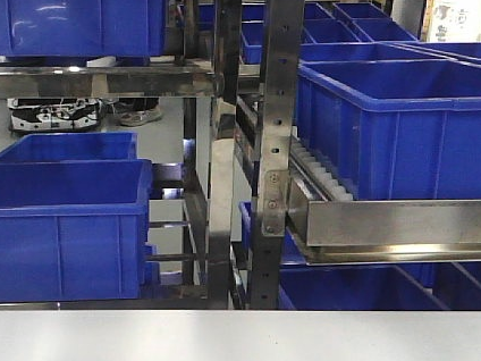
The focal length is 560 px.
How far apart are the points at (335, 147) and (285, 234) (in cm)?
17.8
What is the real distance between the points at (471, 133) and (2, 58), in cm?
90.9
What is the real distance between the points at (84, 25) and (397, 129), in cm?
69.8
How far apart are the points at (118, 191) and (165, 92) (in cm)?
45.2
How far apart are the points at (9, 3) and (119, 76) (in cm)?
50.0
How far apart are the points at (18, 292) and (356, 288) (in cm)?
89.0
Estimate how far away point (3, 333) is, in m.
0.818
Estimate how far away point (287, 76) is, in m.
0.853
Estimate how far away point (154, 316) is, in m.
0.842
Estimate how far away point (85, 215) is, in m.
0.910
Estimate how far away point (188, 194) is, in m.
1.644
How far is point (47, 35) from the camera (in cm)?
118.9
